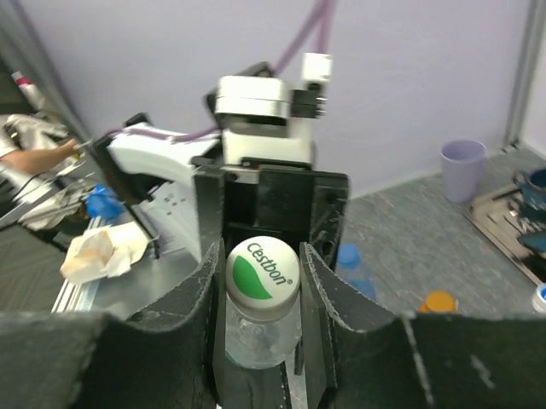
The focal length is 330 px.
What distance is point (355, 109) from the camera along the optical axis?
798 mm

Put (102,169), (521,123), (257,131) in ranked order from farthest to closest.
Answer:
(521,123)
(102,169)
(257,131)

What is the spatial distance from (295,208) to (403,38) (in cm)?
65.7

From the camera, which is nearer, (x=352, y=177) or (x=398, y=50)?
(x=398, y=50)

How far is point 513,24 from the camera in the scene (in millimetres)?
722

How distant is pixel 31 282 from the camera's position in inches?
91.55

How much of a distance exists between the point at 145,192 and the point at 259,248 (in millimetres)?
445

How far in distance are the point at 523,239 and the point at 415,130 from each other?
0.37m

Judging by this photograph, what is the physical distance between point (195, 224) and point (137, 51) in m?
0.38

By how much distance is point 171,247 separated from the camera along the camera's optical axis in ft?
3.06

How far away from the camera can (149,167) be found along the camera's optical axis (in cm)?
44.8

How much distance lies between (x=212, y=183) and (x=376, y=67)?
2.170ft

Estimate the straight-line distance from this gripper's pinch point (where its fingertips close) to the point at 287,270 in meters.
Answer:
0.04

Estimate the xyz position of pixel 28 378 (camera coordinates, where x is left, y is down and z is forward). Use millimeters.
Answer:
(22, 16, 30)

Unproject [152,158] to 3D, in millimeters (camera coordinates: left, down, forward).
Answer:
(154, -60, 431)

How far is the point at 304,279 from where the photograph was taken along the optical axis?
0.347ft

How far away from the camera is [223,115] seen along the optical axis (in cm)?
19.9

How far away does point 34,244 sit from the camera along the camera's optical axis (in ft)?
8.89

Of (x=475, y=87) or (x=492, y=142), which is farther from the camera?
(x=492, y=142)

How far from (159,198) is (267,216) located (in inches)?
13.71

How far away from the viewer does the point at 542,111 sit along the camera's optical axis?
0.79 meters

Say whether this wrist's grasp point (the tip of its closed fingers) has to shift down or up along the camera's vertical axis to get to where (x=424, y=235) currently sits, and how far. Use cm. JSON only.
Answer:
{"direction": "down", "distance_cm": 4.6}

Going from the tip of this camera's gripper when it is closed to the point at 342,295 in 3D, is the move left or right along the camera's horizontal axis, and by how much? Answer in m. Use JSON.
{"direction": "right", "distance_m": 0.021}

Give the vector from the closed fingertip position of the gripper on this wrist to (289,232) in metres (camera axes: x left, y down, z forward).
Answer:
(-0.015, -0.001, 0.095)

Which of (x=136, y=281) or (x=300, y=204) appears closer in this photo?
(x=300, y=204)

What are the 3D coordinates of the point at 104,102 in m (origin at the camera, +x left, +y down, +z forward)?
(0.359, -0.221, 0.711)

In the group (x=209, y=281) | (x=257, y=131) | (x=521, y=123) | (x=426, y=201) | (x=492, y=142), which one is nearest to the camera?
(x=209, y=281)
